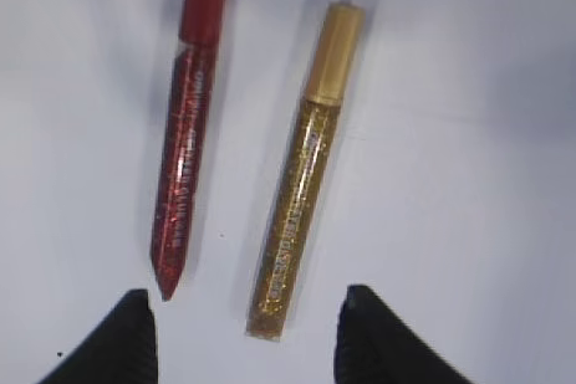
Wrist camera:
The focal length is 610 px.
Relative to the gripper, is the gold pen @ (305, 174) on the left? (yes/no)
no
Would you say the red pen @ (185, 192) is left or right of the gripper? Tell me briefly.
Going by the photo, left.
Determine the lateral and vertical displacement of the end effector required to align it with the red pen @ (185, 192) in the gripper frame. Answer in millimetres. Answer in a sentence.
You'd move 19 millimetres left and 22 millimetres down.
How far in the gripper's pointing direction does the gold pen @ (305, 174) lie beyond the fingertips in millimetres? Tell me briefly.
The gold pen @ (305, 174): 92 millimetres.
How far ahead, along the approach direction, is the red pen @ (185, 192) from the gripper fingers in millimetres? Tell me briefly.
99 millimetres more.
